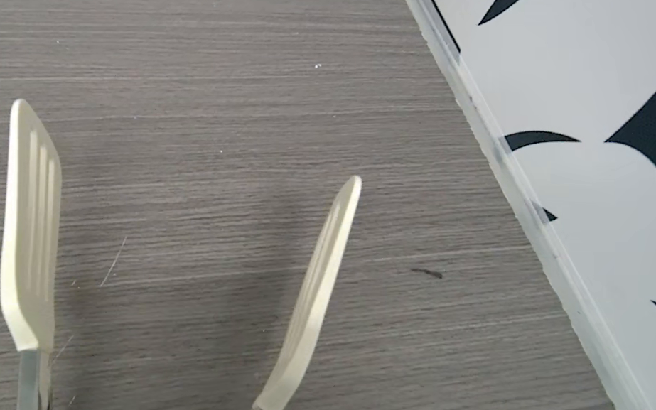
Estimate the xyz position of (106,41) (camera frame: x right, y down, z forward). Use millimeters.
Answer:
(-143, -100, 286)

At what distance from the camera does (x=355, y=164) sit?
308 millimetres

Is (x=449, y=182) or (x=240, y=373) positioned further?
(x=449, y=182)

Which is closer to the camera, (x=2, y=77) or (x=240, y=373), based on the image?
(x=240, y=373)

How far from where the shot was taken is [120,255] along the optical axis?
21.7 cm

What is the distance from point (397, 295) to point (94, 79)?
210 mm

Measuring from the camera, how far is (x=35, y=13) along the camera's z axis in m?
0.28

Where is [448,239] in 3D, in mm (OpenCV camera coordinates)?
(64, 19, 303)

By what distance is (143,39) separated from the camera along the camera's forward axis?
0.30m

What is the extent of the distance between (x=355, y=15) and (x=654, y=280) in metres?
0.25

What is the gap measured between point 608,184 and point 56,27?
0.36 metres

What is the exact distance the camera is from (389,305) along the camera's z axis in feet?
0.86

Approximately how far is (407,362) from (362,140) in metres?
0.13

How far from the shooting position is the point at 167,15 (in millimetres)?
318

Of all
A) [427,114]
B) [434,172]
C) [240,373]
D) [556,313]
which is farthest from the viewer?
[427,114]

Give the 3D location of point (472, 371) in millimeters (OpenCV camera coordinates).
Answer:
(67, 77, 263)

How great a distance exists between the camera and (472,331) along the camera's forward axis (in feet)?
0.91

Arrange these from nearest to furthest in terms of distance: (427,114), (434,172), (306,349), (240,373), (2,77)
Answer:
(306,349) → (240,373) → (2,77) → (434,172) → (427,114)

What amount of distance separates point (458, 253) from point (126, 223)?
0.19m

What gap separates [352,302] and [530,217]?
0.507 ft

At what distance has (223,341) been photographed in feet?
0.71

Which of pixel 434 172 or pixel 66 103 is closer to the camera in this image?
pixel 66 103

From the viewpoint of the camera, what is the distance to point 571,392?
281mm
